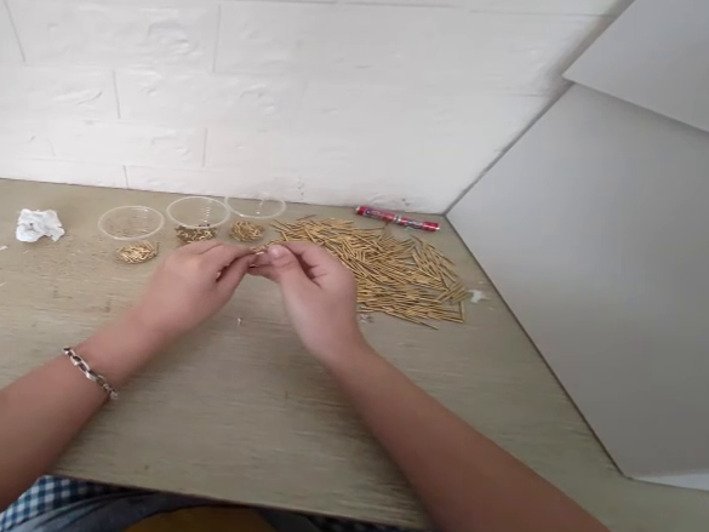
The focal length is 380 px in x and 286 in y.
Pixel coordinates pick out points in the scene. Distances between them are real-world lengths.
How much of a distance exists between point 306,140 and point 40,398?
0.42 meters

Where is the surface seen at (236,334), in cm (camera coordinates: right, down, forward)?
(-10.2, 8.4, 35.6)

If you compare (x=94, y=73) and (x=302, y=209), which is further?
(x=302, y=209)

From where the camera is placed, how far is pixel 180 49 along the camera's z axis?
0.31m

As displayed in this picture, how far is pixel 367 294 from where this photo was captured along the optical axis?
447 millimetres

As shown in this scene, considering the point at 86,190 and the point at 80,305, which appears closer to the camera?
the point at 80,305

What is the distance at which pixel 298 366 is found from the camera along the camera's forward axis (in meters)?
0.36

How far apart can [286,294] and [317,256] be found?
0.05 metres

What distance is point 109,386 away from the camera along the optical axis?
237mm

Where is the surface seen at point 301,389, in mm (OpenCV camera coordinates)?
(-43, 132, 344)

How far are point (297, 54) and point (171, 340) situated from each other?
355mm

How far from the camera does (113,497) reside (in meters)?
0.36

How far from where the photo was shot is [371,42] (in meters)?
0.36

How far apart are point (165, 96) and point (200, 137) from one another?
0.08 metres

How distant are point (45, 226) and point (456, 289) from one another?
0.46 m

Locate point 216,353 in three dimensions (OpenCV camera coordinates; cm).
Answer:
(-11.3, 10.3, 33.4)

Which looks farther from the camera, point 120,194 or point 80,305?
point 120,194

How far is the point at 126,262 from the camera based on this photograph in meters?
0.37

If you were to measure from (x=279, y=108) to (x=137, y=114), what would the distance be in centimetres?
16.1

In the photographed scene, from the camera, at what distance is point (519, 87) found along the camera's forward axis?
0.44m

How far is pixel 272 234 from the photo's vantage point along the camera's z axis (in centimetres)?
47.4
